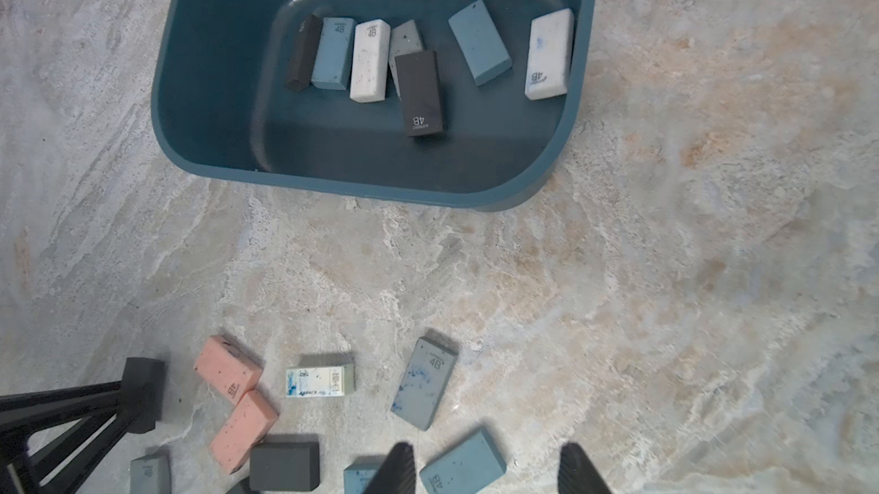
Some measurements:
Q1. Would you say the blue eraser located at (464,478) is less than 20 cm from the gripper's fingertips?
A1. yes

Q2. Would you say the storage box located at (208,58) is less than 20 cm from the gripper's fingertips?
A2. no

